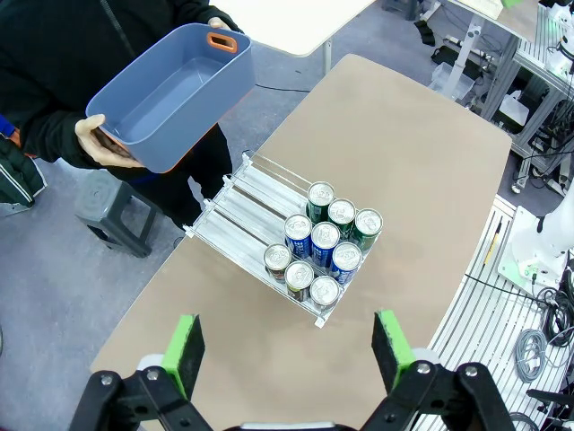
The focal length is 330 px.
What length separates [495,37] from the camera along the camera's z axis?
87.14 inches

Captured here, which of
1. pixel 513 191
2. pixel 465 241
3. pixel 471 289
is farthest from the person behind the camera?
pixel 513 191

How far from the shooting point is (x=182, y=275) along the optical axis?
70.6cm

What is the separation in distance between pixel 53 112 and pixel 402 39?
2586mm

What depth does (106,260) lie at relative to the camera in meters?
1.68

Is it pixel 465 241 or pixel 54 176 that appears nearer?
pixel 465 241

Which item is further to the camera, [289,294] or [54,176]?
[54,176]

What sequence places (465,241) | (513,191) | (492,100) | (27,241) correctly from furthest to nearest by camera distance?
(27,241)
(513,191)
(492,100)
(465,241)

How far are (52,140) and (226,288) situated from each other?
48.2 centimetres

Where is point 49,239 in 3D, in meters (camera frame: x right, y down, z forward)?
(-1.611, 0.145, 1.754)

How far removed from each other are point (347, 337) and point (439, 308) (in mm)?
217

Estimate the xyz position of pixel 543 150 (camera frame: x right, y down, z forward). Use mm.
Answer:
(1593, -421, 1538)

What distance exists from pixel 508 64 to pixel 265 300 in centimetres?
165.0

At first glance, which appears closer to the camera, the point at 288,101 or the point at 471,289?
the point at 471,289

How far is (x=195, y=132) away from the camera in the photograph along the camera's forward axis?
0.52 meters

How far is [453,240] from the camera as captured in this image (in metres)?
0.70

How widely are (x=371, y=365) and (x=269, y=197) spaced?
0.45m

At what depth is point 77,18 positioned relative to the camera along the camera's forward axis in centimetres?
41.3

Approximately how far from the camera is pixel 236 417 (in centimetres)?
57.7

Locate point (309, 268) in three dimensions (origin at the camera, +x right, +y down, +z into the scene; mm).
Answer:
(38, 89, 569)

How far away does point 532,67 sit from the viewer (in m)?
1.09

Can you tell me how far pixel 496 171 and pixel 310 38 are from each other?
74.0cm

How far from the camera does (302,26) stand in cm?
102.8
